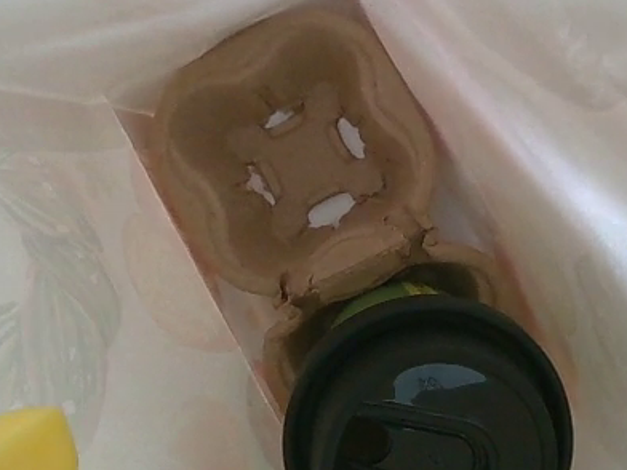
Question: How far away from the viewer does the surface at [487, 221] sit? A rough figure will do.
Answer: Roughly 12 in

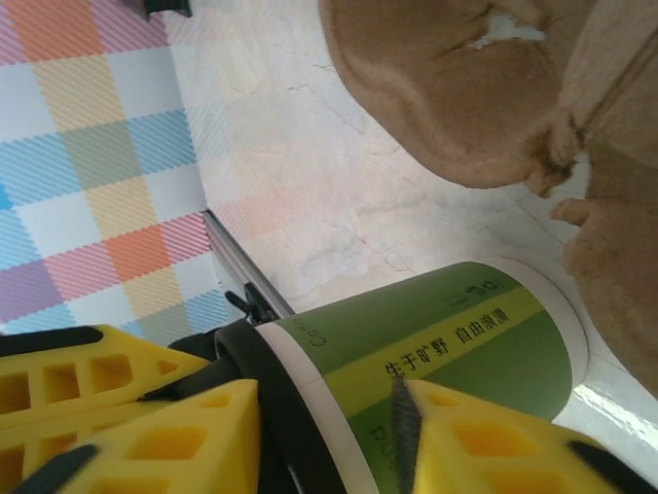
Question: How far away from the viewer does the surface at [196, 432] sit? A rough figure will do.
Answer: Roughly 3 in

